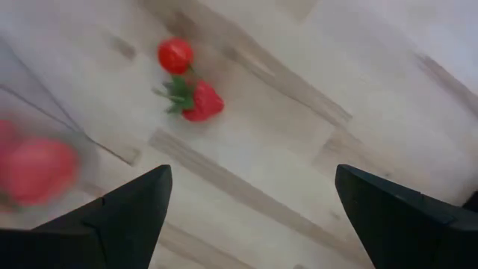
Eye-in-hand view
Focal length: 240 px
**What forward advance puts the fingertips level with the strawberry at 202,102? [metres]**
0.075 m.

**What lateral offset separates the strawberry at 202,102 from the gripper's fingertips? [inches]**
1.4 in to the left.

